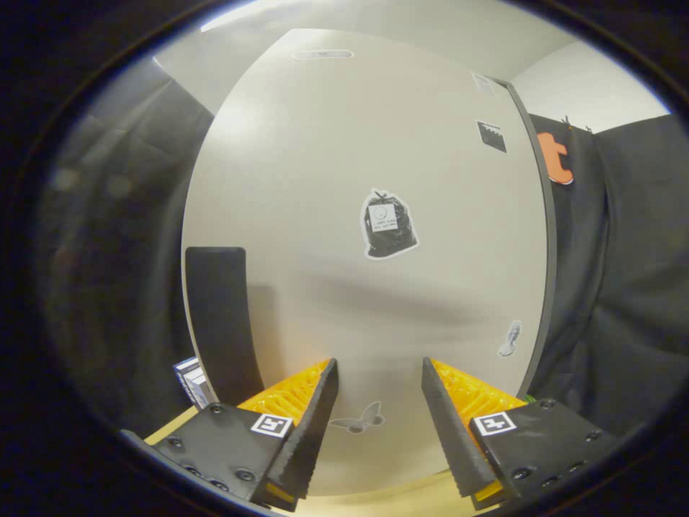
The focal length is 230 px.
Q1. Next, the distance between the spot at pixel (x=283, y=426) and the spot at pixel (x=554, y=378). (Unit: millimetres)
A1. The Euclidean distance from the spot at pixel (x=283, y=426) to the spot at pixel (x=554, y=378) measures 953 millimetres.

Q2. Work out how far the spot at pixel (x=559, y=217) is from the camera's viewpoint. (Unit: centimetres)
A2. The depth of the spot at pixel (x=559, y=217) is 47.3 centimetres.

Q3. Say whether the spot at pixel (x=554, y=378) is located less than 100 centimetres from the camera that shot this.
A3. yes

